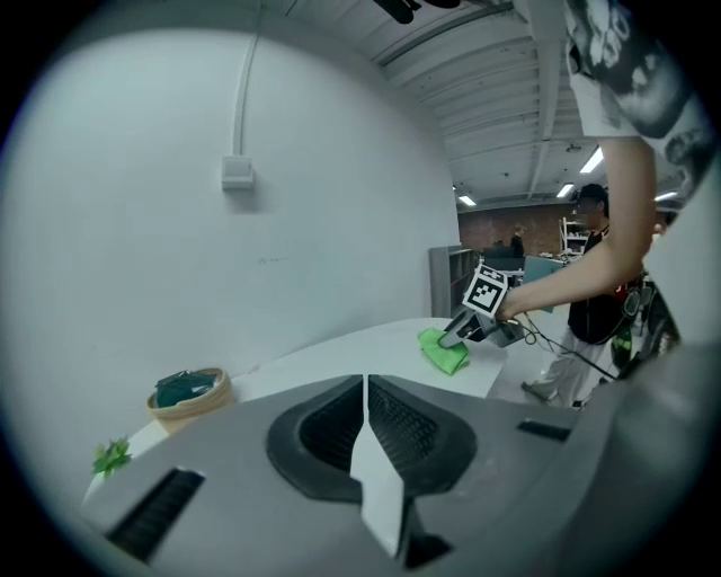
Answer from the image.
Can you tell how far the surface at (259, 271) is from the camera? (Unit: centimeters) Answer: 46.1
So how far away from us is the surface at (246, 174) in this picture? (Unit: centimeters) Answer: 36.7
Work out which of the surface at (461, 209) and the surface at (313, 319) is closer to the camera. Answer: surface at (313, 319)
If you stretched a string from the surface at (313, 319) straight to the surface at (461, 209), how long would it be? (Unit: centimeters) Answer: 513.3
Say the depth of the surface at (357, 265). (Unit: centimeters) Answer: 72.2
what depth is the surface at (208, 305) at
(Unit: centimeters) Answer: 36.8
I need to know: is the surface at (497, 291) over 60 cm from the camera? Reply YES or NO. Answer: NO
